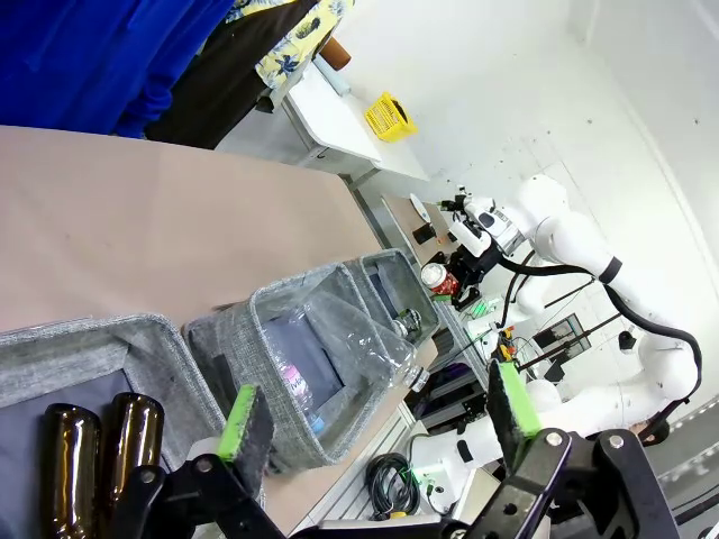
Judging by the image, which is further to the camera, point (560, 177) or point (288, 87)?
point (560, 177)

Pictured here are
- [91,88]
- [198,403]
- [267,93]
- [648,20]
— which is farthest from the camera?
[648,20]

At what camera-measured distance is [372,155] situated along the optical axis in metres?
1.643

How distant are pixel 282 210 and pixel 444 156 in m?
2.912

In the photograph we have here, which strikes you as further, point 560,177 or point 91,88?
point 560,177

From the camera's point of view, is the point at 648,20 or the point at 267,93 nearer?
the point at 267,93

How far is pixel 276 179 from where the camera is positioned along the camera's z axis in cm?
85.4

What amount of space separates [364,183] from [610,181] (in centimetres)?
203.8

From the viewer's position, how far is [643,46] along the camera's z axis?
2342 millimetres

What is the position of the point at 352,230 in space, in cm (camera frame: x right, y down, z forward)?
(-2.1, -11.8, 105.2)

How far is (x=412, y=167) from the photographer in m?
2.644

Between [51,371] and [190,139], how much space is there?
3.071 ft

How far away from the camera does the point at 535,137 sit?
120.72 inches

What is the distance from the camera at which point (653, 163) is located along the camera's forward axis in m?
2.623

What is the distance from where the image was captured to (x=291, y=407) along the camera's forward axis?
41.2 centimetres

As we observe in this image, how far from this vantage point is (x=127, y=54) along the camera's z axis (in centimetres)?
42.8

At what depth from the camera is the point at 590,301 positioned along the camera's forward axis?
9.496 ft

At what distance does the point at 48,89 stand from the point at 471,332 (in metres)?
1.981

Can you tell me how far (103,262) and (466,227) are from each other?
599mm

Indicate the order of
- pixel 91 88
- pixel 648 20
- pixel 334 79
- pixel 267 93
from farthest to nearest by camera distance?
pixel 648 20 → pixel 334 79 → pixel 267 93 → pixel 91 88

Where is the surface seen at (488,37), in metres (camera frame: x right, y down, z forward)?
(0.926, -1.727, 2.496)

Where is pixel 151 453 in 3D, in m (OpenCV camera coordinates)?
(-0.186, 0.158, 0.306)

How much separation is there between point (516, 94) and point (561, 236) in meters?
2.962
